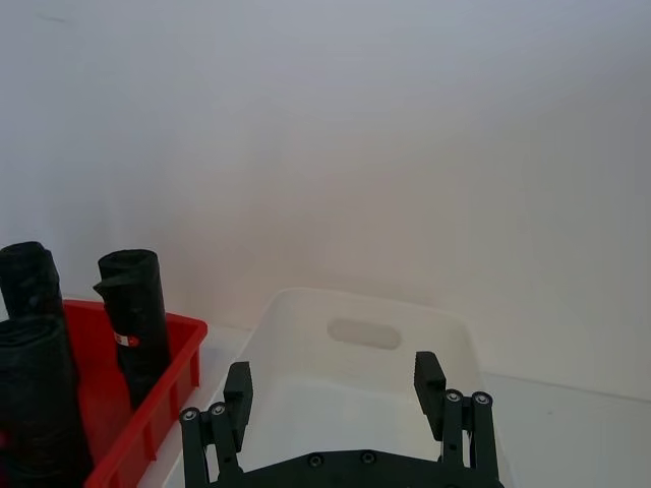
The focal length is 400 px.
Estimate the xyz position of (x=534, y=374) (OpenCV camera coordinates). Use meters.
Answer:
(0.259, 0.160, 0.489)

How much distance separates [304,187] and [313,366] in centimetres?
20.0

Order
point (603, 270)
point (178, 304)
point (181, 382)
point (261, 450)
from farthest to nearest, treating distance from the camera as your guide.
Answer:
point (178, 304) > point (603, 270) > point (181, 382) > point (261, 450)

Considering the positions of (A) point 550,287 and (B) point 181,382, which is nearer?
(B) point 181,382

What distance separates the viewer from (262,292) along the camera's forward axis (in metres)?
0.515

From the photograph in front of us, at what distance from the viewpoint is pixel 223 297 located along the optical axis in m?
0.528

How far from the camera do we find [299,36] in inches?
15.43

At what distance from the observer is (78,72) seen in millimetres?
444

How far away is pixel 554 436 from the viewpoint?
0.415 metres

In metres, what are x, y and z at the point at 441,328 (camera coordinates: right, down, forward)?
(0.118, 0.085, 0.402)

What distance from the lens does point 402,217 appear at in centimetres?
44.3

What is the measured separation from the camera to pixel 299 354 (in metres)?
0.441

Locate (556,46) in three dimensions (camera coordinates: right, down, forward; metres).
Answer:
(0.209, -0.179, 0.357)

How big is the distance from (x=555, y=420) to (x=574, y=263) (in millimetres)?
173

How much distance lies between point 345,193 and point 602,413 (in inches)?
14.98

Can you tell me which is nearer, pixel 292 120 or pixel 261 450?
pixel 261 450

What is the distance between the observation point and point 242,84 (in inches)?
16.51

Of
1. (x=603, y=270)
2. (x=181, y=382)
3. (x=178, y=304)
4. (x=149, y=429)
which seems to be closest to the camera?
(x=149, y=429)

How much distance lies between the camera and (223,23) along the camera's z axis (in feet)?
1.313

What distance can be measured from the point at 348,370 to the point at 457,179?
237 millimetres

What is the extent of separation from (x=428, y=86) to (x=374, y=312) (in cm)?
23.3

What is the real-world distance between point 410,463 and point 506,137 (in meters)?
0.363

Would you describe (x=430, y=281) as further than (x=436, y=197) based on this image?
Yes
